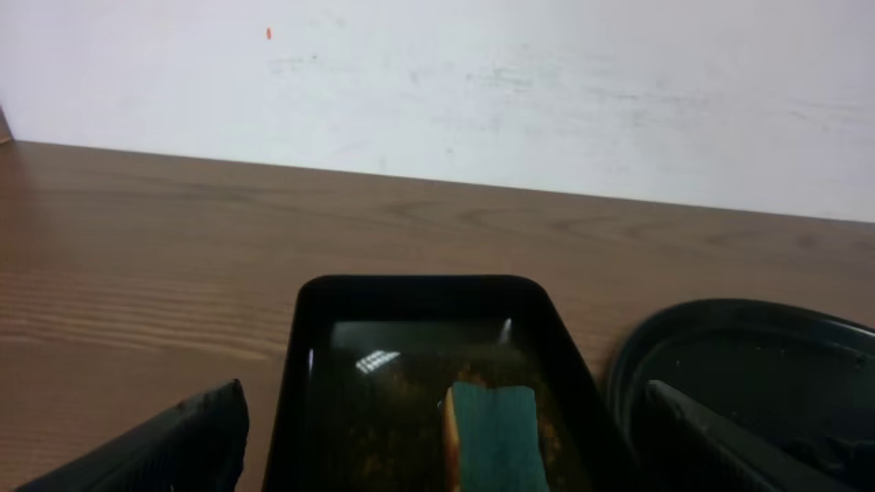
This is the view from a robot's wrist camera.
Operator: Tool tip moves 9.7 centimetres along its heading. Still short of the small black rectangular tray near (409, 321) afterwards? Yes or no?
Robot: Yes
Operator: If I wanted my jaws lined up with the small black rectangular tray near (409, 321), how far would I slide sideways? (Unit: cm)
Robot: 2.6 left
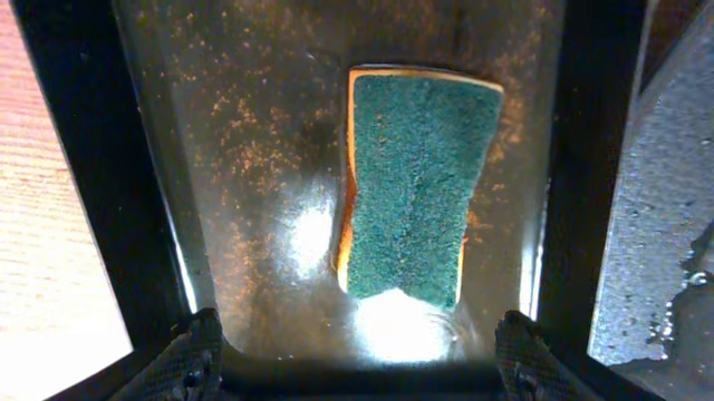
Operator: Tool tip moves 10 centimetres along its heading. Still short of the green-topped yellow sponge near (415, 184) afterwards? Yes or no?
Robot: No
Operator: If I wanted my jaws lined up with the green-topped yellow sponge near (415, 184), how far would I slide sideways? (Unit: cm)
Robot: 2.0 right
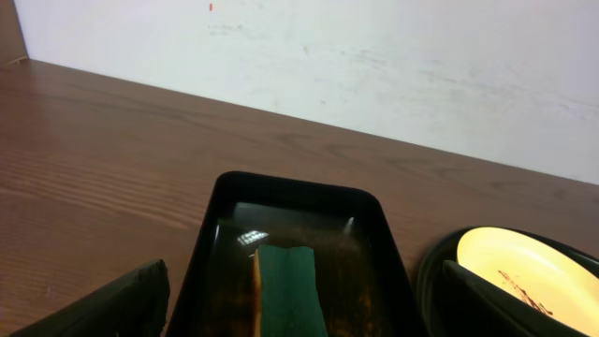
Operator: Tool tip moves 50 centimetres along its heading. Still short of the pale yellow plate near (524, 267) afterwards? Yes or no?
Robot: No
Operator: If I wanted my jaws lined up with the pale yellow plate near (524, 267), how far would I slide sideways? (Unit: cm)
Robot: 26.4 right
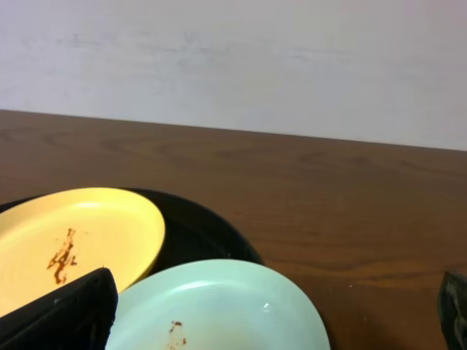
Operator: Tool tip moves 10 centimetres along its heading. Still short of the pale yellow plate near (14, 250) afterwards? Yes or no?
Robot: Yes
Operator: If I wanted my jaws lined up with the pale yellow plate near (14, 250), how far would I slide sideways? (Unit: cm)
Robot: 25.3 left
